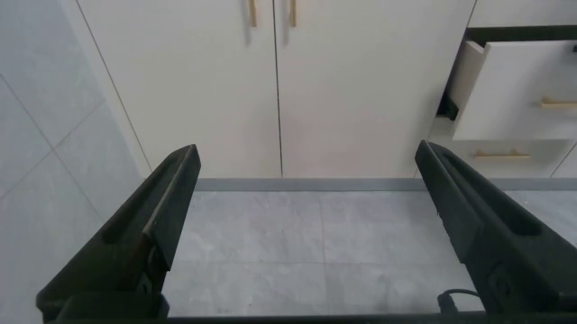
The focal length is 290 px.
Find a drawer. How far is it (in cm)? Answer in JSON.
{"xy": [511, 89], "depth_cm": 61.9}
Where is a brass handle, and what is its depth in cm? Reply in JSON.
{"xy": [253, 13], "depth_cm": 58.9}
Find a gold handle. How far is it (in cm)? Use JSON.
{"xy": [550, 103], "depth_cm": 62.9}
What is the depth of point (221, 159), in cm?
86.8
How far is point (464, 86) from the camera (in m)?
0.650
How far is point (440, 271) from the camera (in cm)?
78.4
